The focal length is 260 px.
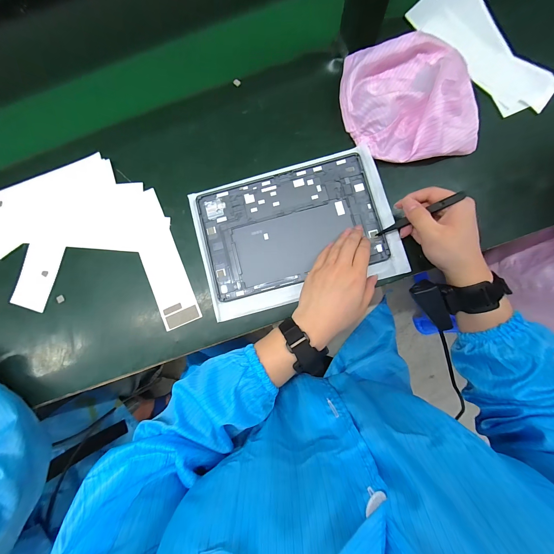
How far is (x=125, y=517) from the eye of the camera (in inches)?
8.32

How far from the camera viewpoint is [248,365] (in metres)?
0.303

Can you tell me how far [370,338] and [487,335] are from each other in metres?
0.222

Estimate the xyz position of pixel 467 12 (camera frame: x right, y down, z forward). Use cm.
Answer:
(29.9, -41.5, 40.3)

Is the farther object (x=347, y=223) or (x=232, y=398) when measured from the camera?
(x=347, y=223)

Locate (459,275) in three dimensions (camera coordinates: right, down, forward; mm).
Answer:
(223, -2, 314)

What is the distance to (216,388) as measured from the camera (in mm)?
287

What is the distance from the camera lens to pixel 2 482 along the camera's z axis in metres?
0.306

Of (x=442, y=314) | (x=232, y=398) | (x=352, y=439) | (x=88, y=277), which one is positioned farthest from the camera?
(x=88, y=277)

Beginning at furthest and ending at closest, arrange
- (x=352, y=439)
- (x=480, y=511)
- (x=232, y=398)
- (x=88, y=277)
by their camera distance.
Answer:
(x=88, y=277)
(x=232, y=398)
(x=352, y=439)
(x=480, y=511)

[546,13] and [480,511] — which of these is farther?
[546,13]

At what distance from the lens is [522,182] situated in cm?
40.2

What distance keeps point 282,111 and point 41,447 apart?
621 mm

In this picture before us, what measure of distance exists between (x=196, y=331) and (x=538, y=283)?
608 mm

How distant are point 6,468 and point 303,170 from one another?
0.546m

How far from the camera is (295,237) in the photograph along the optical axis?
38.7cm

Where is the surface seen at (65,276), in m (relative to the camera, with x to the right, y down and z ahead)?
(-0.330, -0.001, 0.401)

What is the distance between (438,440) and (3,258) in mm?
637

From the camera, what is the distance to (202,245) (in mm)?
389

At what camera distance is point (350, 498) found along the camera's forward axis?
19.0 cm

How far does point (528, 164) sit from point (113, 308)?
679 millimetres

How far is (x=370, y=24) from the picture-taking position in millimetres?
372

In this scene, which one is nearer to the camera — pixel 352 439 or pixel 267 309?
pixel 352 439
